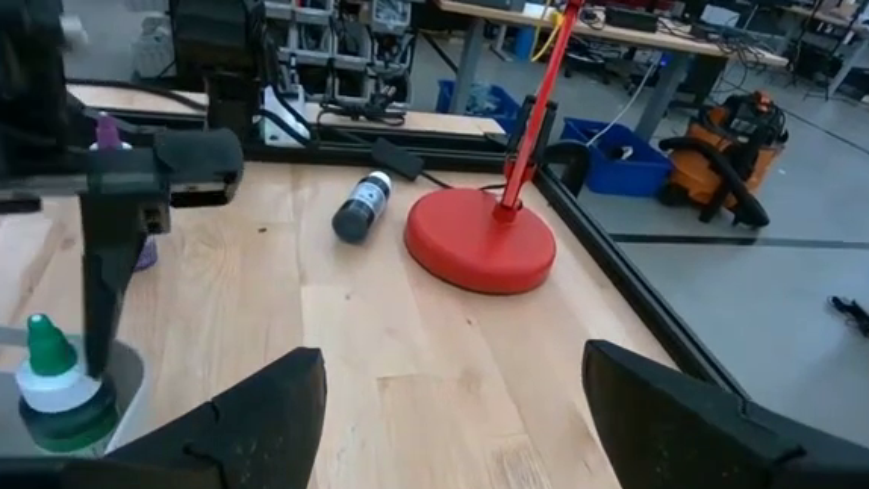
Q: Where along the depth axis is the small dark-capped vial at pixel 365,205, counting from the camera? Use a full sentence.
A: From where the picture was taken, the small dark-capped vial at pixel 365,205 is about 44.6 cm away.
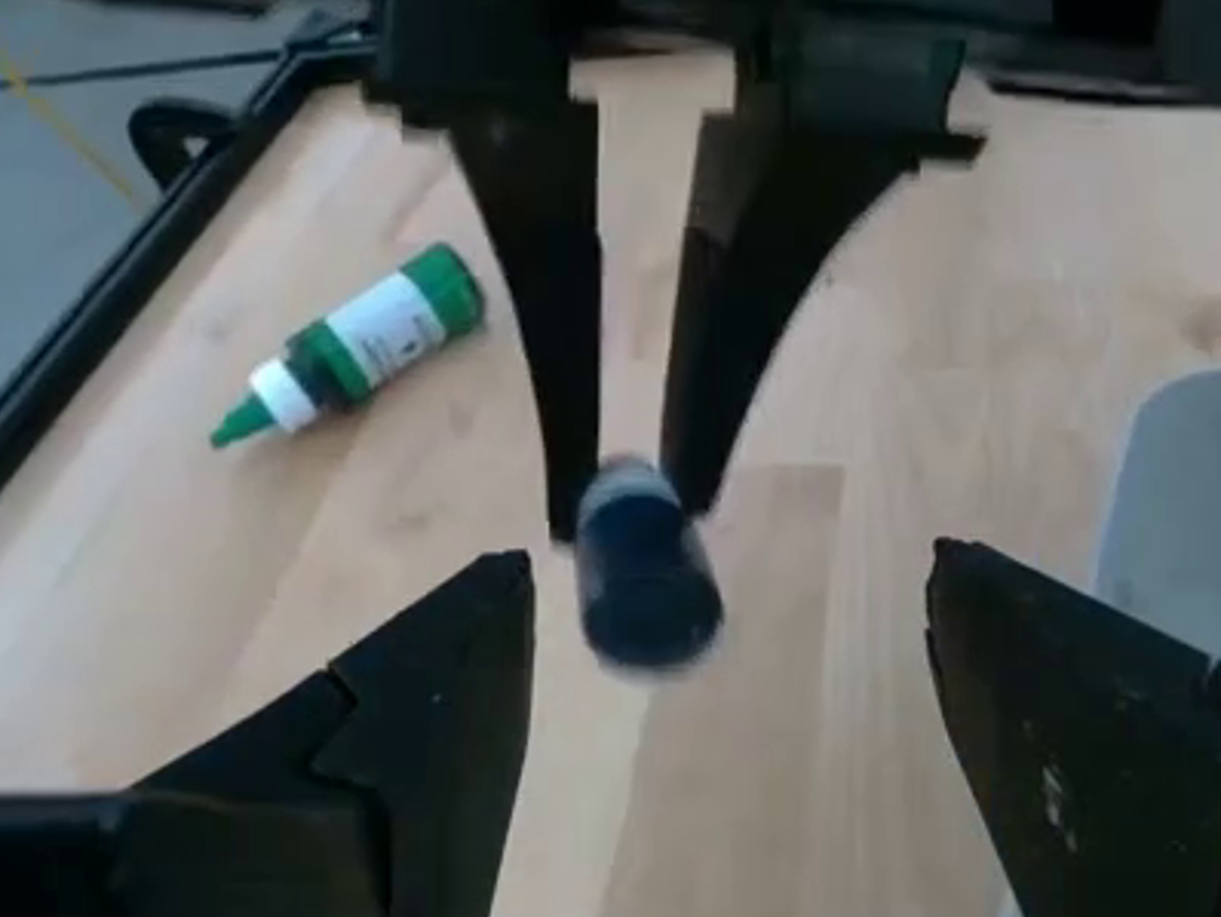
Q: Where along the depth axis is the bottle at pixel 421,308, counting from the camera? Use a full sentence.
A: From where the picture was taken, the bottle at pixel 421,308 is about 39.2 cm away.
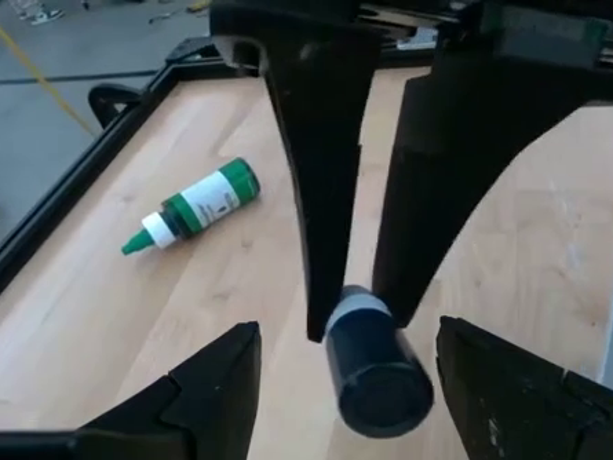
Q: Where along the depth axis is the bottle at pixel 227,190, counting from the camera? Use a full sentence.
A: From where the picture was taken, the bottle at pixel 227,190 is about 35.4 cm away.
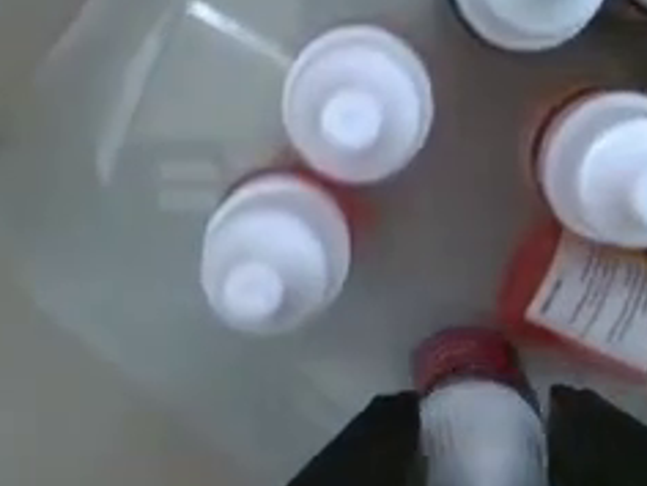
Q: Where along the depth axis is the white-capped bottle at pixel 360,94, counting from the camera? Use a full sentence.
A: From where the picture was taken, the white-capped bottle at pixel 360,94 is about 9.7 cm away.
